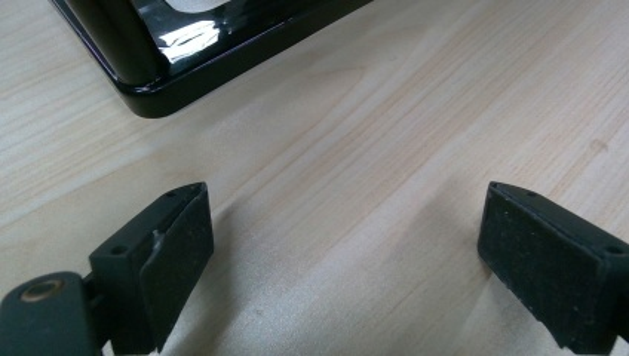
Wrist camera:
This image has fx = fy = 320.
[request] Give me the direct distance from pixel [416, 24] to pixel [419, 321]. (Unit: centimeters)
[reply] 12.9 cm
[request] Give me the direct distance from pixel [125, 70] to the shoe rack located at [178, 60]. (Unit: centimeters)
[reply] 1.9 cm
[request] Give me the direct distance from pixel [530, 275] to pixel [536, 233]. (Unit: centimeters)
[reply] 1.0 cm
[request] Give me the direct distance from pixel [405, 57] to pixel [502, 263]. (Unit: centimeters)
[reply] 9.6 cm
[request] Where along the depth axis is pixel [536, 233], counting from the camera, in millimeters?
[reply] 69 mm
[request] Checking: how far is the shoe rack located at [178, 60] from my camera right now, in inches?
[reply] 4.8 in
